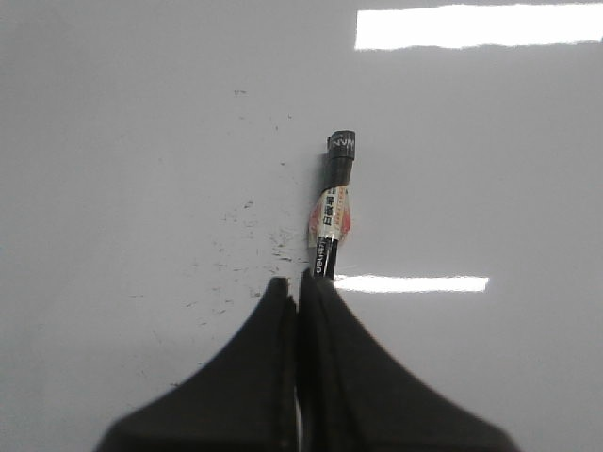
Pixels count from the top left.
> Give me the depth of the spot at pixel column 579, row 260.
~339 mm
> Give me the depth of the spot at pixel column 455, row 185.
~352 mm
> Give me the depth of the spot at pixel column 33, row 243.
~343 mm
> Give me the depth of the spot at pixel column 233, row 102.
~367 mm
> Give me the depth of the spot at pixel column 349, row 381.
~69 mm
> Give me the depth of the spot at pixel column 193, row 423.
~55 mm
